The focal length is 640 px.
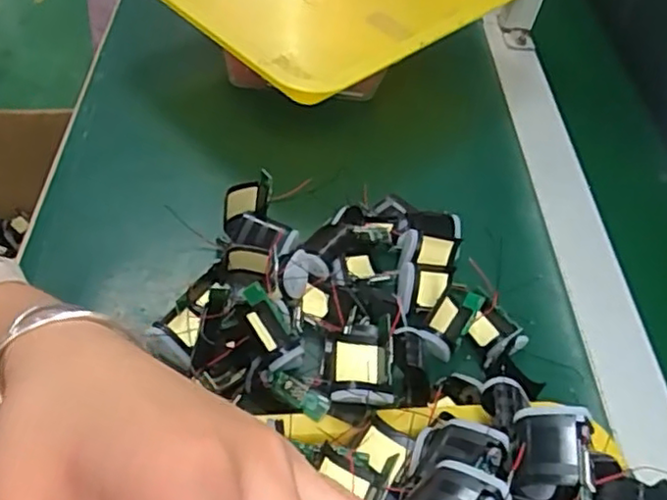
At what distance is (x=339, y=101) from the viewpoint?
60.6 centimetres

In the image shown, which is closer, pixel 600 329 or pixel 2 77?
pixel 600 329

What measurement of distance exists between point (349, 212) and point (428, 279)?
0.081 meters

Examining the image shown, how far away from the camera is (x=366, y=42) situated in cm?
54.7

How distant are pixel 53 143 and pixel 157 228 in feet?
2.261

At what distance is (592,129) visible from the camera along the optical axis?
0.789m

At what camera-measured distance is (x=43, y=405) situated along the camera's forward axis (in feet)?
0.496

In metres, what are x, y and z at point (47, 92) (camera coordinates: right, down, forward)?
(-0.808, -0.442, 1.773)

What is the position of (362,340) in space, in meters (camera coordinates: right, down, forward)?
(0.016, 0.054, 0.380)

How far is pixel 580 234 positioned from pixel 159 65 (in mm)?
394

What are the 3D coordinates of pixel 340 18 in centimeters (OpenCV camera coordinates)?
(0.5, -20.3, 57.3)

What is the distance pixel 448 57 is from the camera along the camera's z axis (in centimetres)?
64.4

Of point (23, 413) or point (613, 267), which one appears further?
point (613, 267)

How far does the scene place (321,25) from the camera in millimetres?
564

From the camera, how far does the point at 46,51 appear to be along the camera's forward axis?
73.20 inches

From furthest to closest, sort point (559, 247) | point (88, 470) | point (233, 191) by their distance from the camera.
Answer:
point (559, 247), point (233, 191), point (88, 470)

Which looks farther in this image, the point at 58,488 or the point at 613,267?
the point at 613,267

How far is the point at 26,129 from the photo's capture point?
1029mm

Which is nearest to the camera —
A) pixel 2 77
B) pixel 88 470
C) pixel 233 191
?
pixel 88 470

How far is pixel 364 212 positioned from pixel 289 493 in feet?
1.208

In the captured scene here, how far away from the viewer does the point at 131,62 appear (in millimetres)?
582

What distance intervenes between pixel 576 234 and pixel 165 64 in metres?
0.387

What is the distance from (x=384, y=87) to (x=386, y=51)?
0.319 ft
